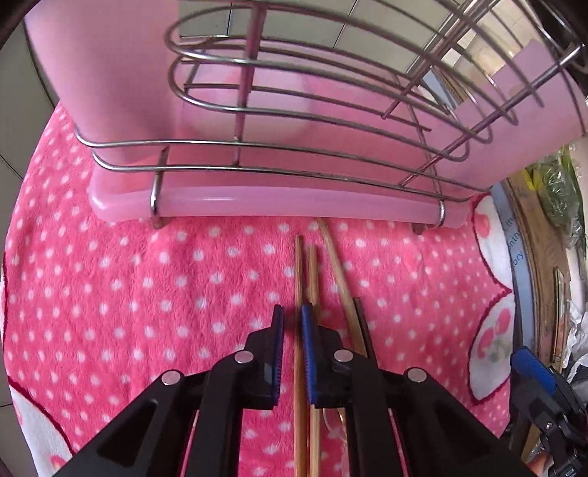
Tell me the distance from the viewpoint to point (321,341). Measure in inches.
approx. 3.5 in
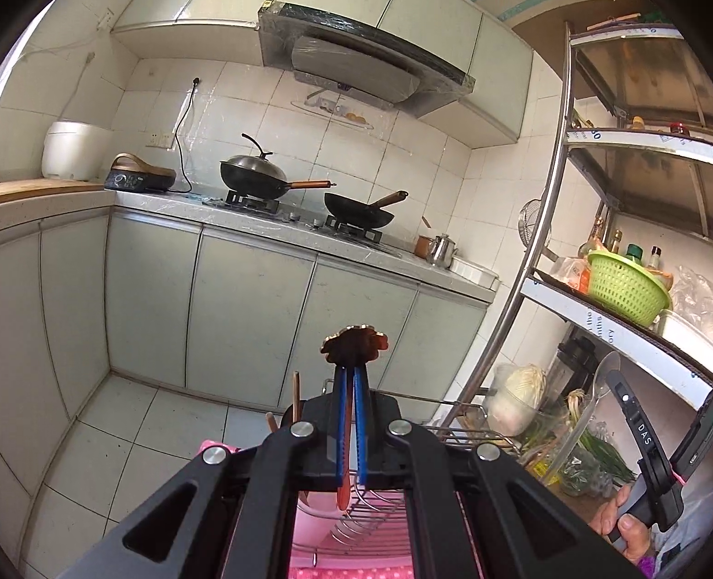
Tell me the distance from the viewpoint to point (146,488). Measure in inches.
approx. 20.4 in
